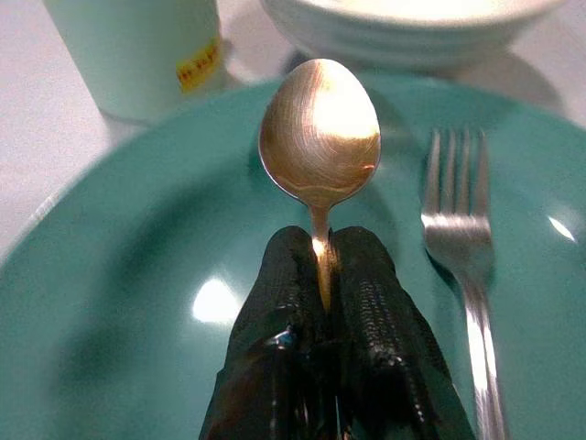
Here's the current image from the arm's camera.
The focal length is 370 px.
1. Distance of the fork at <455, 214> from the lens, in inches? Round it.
about 5 in
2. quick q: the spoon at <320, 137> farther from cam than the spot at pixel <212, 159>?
no
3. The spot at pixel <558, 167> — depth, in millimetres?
about 132 mm
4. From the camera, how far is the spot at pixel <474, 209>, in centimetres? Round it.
about 14 cm
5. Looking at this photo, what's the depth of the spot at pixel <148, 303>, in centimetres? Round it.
about 12 cm
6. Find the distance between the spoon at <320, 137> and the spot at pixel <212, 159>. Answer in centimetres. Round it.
about 5 cm
